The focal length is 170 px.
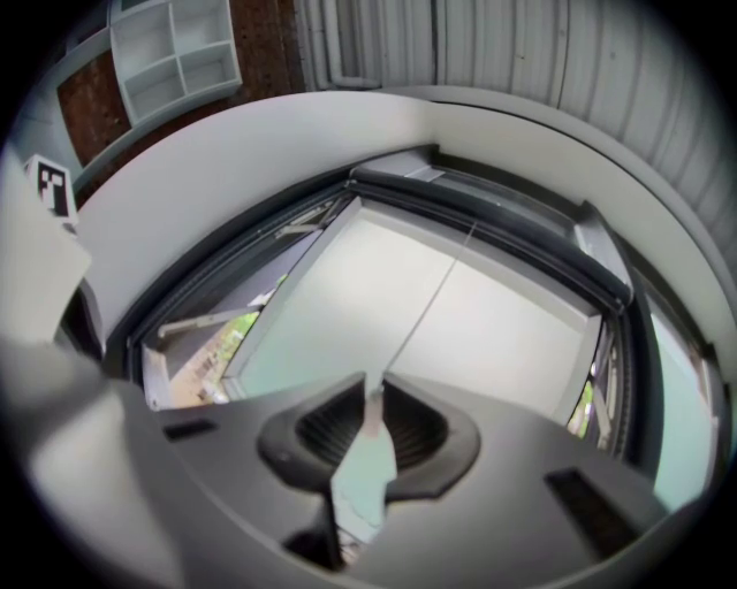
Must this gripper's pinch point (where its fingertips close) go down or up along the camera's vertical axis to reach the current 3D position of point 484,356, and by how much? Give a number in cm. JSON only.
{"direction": "down", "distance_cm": 9.4}

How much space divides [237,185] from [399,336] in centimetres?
53.8

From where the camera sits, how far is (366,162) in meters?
0.544

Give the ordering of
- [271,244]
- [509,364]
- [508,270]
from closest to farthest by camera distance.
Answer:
[509,364] → [508,270] → [271,244]

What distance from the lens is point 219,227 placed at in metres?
0.337

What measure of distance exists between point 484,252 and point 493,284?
0.272ft

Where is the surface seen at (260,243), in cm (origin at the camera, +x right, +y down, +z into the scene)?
(-28.1, -11.5, 39.0)

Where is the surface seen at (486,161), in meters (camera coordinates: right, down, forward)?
(0.639, -0.709, 0.732)

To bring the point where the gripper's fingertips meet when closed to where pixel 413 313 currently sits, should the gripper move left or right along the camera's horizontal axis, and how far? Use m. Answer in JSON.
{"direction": "right", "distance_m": 0.108}

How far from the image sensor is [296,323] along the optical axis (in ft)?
1.585

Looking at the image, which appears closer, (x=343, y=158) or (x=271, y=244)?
(x=271, y=244)

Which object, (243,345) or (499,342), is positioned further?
(243,345)

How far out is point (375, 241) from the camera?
514mm

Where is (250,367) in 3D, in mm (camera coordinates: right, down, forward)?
(-400, 261, 476)

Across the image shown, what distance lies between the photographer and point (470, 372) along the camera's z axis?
0.321 metres

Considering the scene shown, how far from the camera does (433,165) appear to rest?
2.944ft

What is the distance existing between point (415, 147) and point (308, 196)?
661 mm

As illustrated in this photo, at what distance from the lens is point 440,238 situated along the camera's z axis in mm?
450

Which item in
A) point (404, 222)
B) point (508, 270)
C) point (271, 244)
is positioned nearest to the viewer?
point (508, 270)

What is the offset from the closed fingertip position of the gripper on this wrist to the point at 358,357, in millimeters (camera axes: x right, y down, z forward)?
(-24, 111, 292)

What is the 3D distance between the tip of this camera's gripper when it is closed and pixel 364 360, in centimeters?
30.8

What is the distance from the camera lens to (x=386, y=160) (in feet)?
1.981

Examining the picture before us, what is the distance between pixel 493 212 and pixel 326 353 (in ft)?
1.702

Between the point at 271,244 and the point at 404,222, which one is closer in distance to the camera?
the point at 271,244

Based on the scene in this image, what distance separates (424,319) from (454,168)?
97.2 centimetres

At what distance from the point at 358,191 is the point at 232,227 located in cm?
36.7

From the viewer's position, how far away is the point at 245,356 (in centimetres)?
47.9
